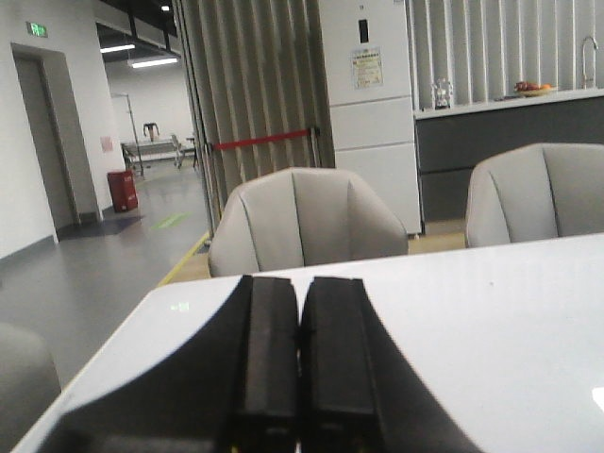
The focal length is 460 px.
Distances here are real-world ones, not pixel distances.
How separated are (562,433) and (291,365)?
454mm

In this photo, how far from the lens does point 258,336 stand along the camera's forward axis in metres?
0.091

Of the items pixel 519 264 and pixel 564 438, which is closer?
pixel 564 438

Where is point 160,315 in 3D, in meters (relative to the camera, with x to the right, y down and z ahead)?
(-0.249, 0.193, 0.816)

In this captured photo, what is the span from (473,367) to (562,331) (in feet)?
0.475

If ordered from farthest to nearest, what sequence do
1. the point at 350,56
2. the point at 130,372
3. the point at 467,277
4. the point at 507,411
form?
the point at 350,56, the point at 467,277, the point at 130,372, the point at 507,411

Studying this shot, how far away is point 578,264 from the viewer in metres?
0.797

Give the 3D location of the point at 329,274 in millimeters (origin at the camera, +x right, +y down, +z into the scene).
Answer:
(53, 134, 902)

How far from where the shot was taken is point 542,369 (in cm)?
52.4

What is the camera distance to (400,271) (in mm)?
869

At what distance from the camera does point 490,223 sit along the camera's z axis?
1.052 m

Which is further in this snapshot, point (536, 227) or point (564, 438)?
point (536, 227)

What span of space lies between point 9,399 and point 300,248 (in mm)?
707

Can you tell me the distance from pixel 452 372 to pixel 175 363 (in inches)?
20.83

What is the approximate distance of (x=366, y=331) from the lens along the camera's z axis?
9.3 cm

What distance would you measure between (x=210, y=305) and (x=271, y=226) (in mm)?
388

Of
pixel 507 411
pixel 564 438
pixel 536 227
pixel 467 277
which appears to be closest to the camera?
pixel 564 438

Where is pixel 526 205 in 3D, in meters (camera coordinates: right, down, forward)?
(0.526, -0.001, 1.098)

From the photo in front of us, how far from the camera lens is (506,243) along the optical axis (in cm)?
107.1

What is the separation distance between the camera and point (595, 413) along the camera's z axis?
0.443m

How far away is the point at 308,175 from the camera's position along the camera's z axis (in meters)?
1.237

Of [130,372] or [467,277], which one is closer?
[130,372]

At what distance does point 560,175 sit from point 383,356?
1.189 meters
